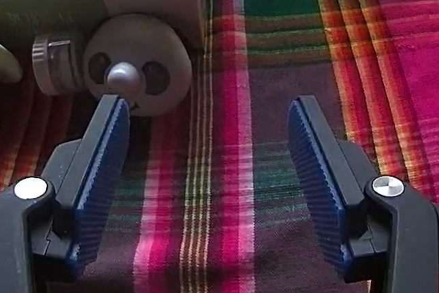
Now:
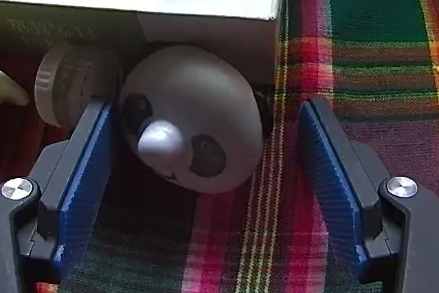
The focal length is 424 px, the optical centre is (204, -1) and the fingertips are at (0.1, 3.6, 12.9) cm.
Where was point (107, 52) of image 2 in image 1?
[79, 33]
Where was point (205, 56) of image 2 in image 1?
[147, 19]
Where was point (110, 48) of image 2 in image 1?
[81, 30]
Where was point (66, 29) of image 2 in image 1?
[51, 17]
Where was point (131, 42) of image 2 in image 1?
[97, 18]
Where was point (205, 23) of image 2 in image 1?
out of view
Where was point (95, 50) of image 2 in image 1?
[71, 32]
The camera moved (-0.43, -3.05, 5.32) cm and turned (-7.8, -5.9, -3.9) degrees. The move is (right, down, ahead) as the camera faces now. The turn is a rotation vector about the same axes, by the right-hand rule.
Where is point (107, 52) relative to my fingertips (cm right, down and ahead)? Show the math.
Same point in image 1: (79, 33)
Lens distortion: small
Corrected for the turn = (79, 33) rotated by (7.8, 5.9, 3.9) degrees = (125, -32)
Shift in y = -32 - 52 = -84 px
Pixels from centre = -32 - (-1) = -31 px
Depth = (focal length * move down - pixels from centre * move ahead) / shift = (424 * (-3.05) - (-31) * 5.32) / (-84) = (-1293.2 - (-164.92)) / (-84) = -1128.28 / (-84) = 13.4 cm
Right of the camera = (x - centre x) * depth / focal length = (107 - 204) * 13.4 / 424 = -3.1 cm
Down from the camera = (y - centre y) * depth / focal length = (52 - (-1)) * 13.4 / 424 = 1.7 cm
From the fingertips = (right, down, depth) - fingertips = (-3.1, 1.7, 13.4) - (0.1, 3.6, 12.9) = (-3.2, -1.9, 0.5) cm
Between the fingers? maybe
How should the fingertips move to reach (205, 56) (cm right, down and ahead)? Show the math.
Same point in image 1: (147, 19)
Lens distortion: small
Corrected for the turn = (147, 19) rotated by (7.8, 5.9, 3.9) degrees = (192, -41)
Shift in y = -41 - 56 = -97 px
Pixels from centre = -41 - (-1) = -40 px
Depth = (focal length * move down - pixels from centre * move ahead) / shift = (424 * (-3.05) - (-40) * 5.32) / (-97) = (-1293.2 - (-212.8)) / (-97) = -1080.4 / (-97) = 11.1 cm
Right of the camera = (x - centre x) * depth / focal length = (205 - 204) * 11.1 / 424 = 0.0 cm
Down from the camera = (y - centre y) * depth / focal length = (56 - (-1)) * 11.1 / 424 = 1.5 cm
From the fingertips = (right, down, depth) - fingertips = (0.0, 1.5, 11.1) - (0.1, 3.6, 12.9) = (-0.1, -2.1, -1.8) cm
Between the fingers? no
